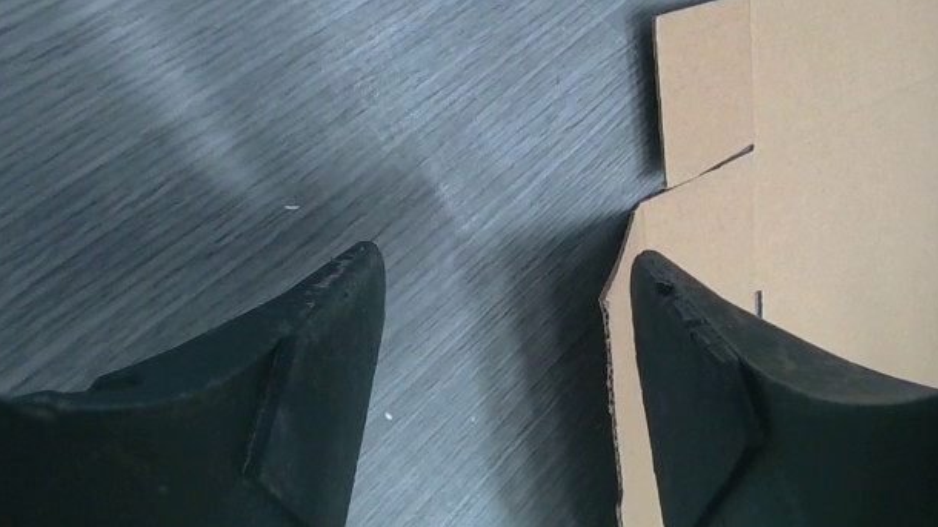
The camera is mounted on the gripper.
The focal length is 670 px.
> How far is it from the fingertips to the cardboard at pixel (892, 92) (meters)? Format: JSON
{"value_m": 0.243}
